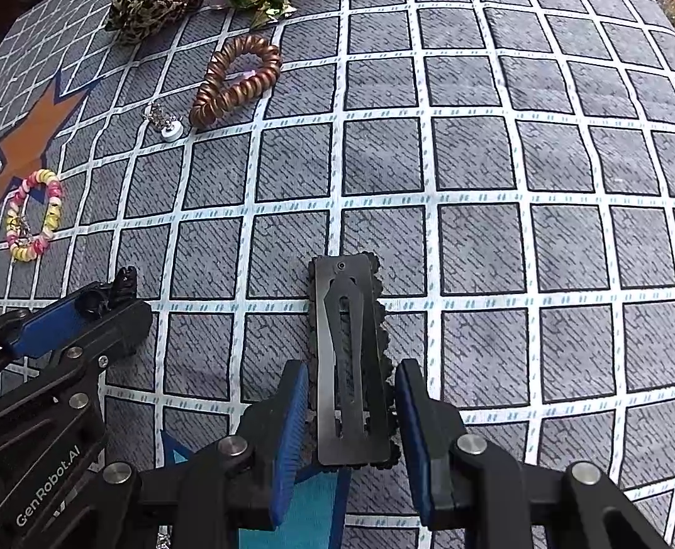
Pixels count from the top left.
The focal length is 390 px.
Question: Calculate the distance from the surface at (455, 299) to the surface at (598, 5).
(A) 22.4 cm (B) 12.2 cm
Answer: A

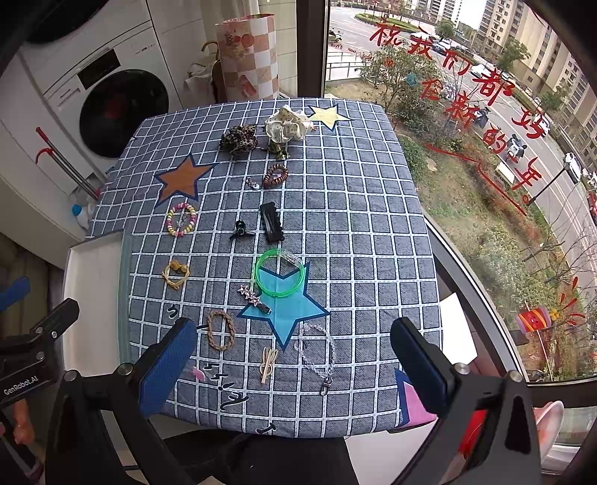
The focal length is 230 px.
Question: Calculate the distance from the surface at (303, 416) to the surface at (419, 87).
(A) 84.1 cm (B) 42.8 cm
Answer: A

